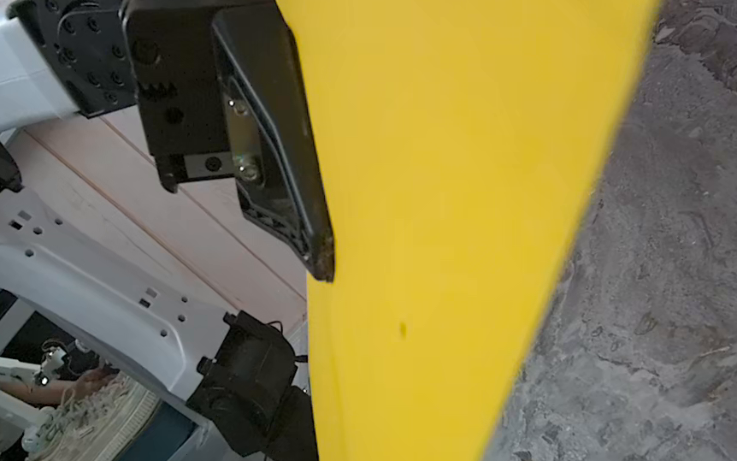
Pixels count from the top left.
The depth of point (x=716, y=428) is 279 millimetres.
Looking through the camera, point (x=65, y=178) is about 777 millimetres away.
The distance between the lens and point (x=654, y=185) is 399 millimetres.
In this image, the depth of point (x=112, y=215) is roughly 793 millimetres.
From the viewpoint of this photo, point (x=577, y=442) is 331 millimetres away.
From the camera's viewpoint, the farther of point (x=704, y=271) and point (x=467, y=458) is point (x=704, y=271).
The 3D distance between point (x=704, y=271) and point (x=112, y=215) comes to 715 millimetres.
